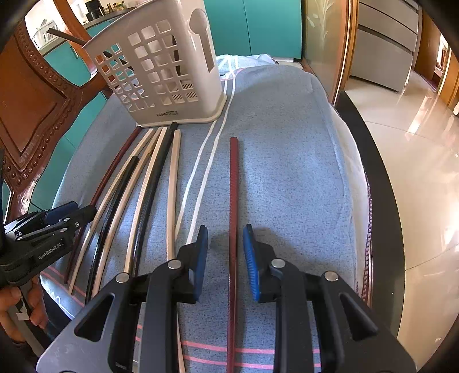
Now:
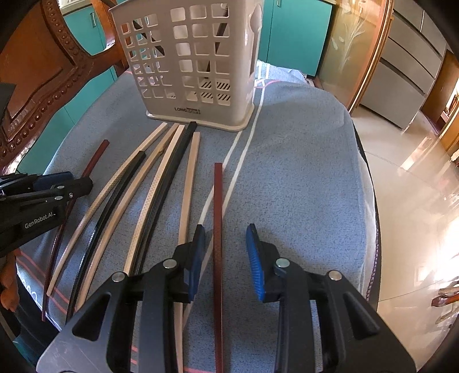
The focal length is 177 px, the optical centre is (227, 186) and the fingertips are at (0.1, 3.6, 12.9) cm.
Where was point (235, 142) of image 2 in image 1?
[211, 130]
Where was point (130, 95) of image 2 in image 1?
[120, 113]
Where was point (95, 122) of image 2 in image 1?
[93, 142]
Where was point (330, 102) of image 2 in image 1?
[294, 74]
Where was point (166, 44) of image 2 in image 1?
[134, 64]
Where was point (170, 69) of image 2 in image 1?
[143, 83]
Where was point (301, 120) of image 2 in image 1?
[267, 96]
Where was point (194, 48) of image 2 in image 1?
[155, 61]
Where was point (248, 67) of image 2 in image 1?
[204, 64]
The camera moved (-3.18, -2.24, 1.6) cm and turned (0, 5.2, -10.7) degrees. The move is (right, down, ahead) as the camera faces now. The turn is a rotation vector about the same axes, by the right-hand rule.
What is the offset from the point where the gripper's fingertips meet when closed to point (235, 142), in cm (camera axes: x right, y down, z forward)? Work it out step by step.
In image 1: (211, 130)
Lens distortion: small
With the camera's turn undone = (211, 130) rotated by (0, -5.2, 10.7) degrees = (206, 126)
Disparity in x = 206 - 235 = -29 px
Pixels from centre = 206 - 227 = -21 px
Depth = (focal length · move right - pixels from centre · move ahead) / disparity = (177 · (-3.18) - (-21) · 1.6) / (-29) = (-562.86 - (-33.6)) / (-29) = -529.26 / (-29) = 18.3 cm
Right of the camera = (x - centre x) · depth / focal length = (235 - 227) · 18.3 / 177 = 0.8 cm
Down from the camera = (y - centre y) · depth / focal length = (142 - 186) · 18.3 / 177 = -4.5 cm
From the fingertips = (right, down, depth) - fingertips = (0.8, -4.5, 18.3) - (0.1, 3.6, 12.9) = (0.7, -8.1, 5.4) cm
Would the fingertips close on that exact spot? no
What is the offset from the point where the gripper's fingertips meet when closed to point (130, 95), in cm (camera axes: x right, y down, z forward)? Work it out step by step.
In image 1: (120, 113)
Lens distortion: too large to triangulate
Depth ≈ 22.1 cm
Right of the camera ≈ -15.1 cm
Down from the camera ≈ -14.2 cm
From the fingertips = (right, down, depth) - fingertips = (-15.1, -14.2, 22.1) - (0.1, 3.6, 12.9) = (-15.2, -17.8, 9.2) cm
Would the fingertips close on that exact spot? no
